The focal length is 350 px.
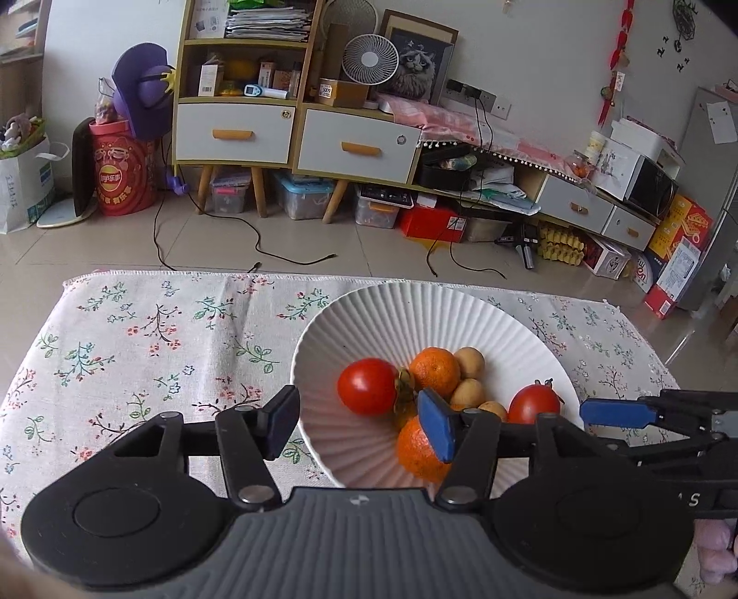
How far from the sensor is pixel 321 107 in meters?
0.860

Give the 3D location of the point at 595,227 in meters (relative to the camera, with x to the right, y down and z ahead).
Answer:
(1.101, -0.407, 1.282)

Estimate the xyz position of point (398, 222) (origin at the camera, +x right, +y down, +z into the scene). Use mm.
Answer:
(147, -346, 1243)

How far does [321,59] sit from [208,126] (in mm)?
406

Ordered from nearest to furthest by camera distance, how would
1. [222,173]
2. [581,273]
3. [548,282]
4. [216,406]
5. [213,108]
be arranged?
[216,406], [213,108], [222,173], [548,282], [581,273]

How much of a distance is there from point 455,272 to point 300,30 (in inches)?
35.24

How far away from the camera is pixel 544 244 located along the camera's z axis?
1341 mm

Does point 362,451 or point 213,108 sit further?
point 213,108

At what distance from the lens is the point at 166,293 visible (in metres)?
0.283

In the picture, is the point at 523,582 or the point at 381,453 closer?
the point at 523,582

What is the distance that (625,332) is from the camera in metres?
0.404

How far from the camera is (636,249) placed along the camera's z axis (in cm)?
140.8

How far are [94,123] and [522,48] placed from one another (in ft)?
5.426

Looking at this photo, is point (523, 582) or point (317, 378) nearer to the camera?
point (523, 582)

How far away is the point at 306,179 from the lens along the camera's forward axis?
3.580 feet

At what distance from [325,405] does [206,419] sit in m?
0.080

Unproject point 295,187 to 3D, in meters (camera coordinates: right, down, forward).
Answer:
(-0.209, -0.423, 1.072)

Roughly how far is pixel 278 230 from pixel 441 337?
902 mm

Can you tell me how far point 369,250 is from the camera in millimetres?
1086

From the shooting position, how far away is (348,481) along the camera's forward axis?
0.511 ft

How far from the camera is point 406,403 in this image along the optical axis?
0.215m

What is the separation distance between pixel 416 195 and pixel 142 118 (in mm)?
976

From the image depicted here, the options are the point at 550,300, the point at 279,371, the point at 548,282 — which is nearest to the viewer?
the point at 279,371
